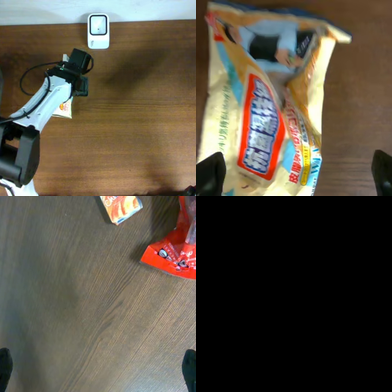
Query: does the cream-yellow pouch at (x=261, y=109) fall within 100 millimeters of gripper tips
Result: yes
